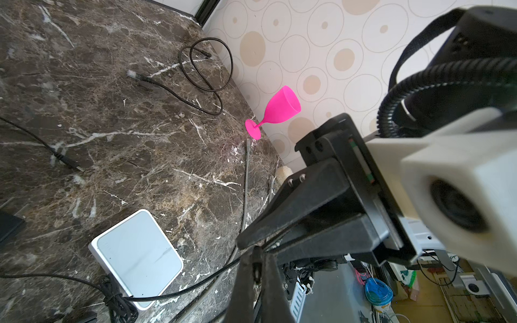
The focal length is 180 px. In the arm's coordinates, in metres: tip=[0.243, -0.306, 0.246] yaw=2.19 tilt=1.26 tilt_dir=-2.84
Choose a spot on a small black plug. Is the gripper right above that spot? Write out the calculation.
Small black plug: at (256, 272)
Spot straight below the gripper: (123, 294)
Gap right in the picture ~ -0.007 m, ignoring height (the point only appears right of the landing spot because of the viewpoint)
Gap up in the picture ~ -0.004 m
Picture right, in the arm's axes = (cos(yaw), sin(yaw)) = (cos(2.19), sin(2.19)) = (-0.580, 0.814)
Picture up, in the arm's axes = (-sin(yaw), cos(yaw)) = (-0.814, -0.580)
Move = gap right * picture right + gap up * picture up = -0.007 * (-0.580, 0.814) + (-0.004) * (-0.814, -0.580) = (0.007, -0.003) m
Goal = tip + move = (0.243, -0.306) + (0.007, -0.003) = (0.250, -0.309) m
Distance to move = sqrt(0.007**2 + (-0.003)**2) = 0.008 m
Lined up (within 0.02 m)? 0.008 < 0.02, so yes
